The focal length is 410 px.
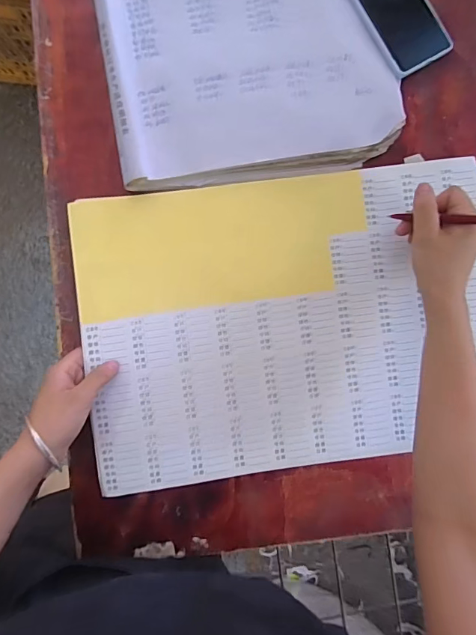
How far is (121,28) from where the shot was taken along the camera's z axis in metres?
0.40

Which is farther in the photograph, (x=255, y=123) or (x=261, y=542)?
(x=261, y=542)

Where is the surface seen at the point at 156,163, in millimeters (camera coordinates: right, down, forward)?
(-83, -159, 416)

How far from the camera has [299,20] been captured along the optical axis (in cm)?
41.7

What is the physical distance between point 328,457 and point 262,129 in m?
0.36

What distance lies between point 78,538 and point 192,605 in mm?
233

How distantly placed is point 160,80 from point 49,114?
0.408ft

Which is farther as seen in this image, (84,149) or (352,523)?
(352,523)

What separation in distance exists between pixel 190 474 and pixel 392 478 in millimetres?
222

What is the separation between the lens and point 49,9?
1.371 ft

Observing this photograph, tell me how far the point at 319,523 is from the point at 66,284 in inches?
14.84

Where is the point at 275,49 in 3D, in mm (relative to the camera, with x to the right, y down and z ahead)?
(39, -281, 416)

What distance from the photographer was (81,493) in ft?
1.51

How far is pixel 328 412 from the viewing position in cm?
46.0

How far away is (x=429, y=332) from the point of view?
0.40 m

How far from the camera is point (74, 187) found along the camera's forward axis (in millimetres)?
434

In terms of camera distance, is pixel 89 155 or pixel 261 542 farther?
pixel 261 542

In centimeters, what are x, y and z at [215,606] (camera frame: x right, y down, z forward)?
(-1.4, 18.6, 28.3)

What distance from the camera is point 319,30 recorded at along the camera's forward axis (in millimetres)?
418

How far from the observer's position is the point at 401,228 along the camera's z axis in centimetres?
41.6

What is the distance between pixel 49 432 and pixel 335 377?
0.29 metres
